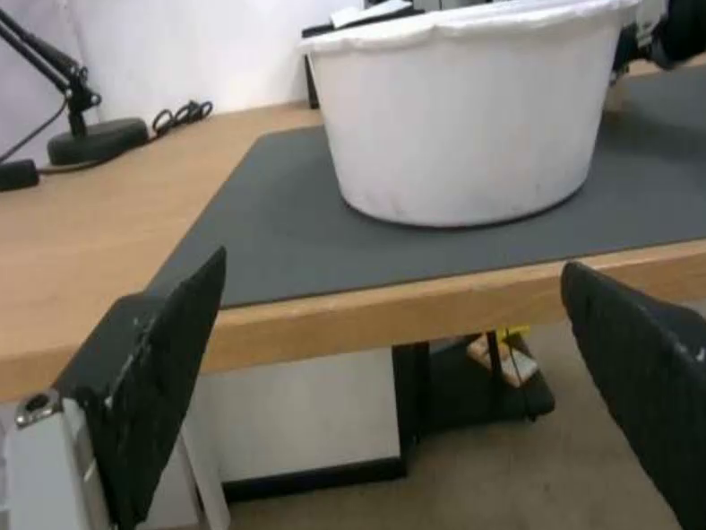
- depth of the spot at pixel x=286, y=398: 43.0 in.
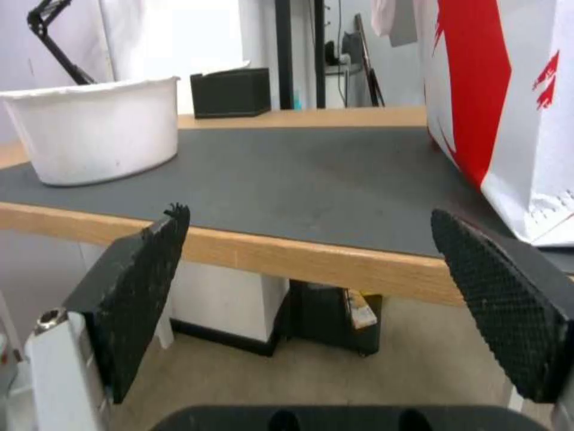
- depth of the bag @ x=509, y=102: 7.2 in.
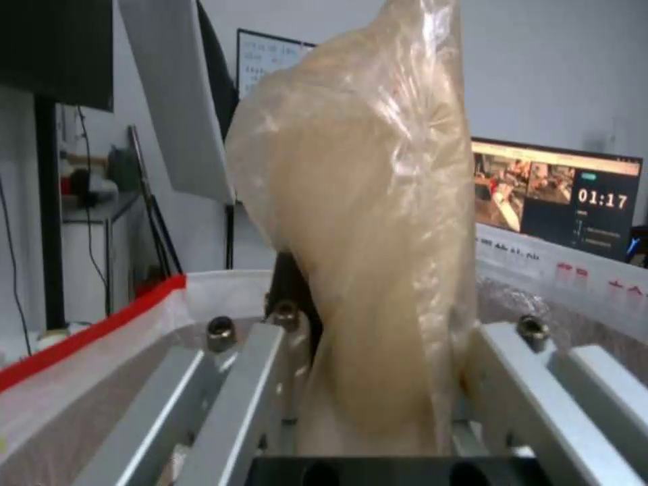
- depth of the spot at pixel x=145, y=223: 101.6 in.
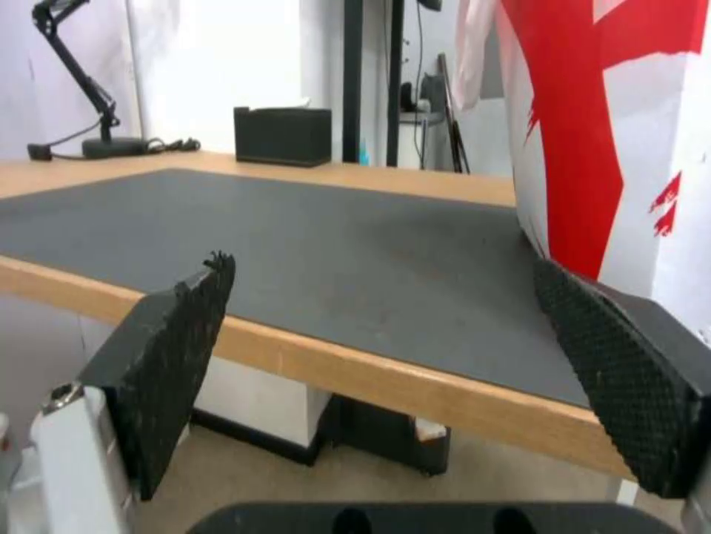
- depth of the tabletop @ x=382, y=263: 13.7 in.
